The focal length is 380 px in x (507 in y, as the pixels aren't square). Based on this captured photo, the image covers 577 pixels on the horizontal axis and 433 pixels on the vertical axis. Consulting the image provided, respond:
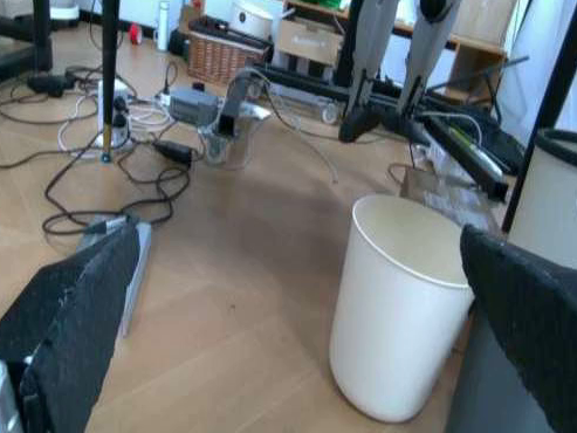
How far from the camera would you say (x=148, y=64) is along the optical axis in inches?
82.43

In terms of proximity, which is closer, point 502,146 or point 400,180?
point 400,180

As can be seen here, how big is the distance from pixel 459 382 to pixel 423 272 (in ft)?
0.53

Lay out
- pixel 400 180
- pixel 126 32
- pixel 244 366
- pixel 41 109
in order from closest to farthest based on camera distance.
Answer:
1. pixel 244 366
2. pixel 41 109
3. pixel 400 180
4. pixel 126 32

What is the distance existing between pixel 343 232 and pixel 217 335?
549 mm

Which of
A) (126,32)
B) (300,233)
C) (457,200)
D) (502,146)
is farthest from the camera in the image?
(126,32)

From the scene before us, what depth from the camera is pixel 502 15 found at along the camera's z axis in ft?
7.41

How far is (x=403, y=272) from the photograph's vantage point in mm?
561

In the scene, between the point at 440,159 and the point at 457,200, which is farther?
the point at 440,159

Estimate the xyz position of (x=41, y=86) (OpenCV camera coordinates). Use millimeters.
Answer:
(-991, -394, 1446)

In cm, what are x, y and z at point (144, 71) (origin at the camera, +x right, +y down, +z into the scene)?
(-76.9, -58.1, 197.7)

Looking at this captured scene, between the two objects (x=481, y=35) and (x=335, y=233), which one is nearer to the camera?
(x=335, y=233)

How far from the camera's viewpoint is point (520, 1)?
2.23m

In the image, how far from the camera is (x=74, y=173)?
1.06 metres

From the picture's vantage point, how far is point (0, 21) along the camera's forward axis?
5.109 ft

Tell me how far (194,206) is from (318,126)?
3.274 ft

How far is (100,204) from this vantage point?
0.98 meters

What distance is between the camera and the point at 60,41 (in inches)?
81.90

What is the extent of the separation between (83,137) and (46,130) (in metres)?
0.12

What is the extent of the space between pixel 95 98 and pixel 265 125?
731mm

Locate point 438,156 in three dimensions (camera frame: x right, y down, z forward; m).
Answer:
(0.672, -0.204, 1.758)

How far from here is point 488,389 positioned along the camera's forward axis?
56.6cm

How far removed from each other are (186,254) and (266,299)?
0.710ft
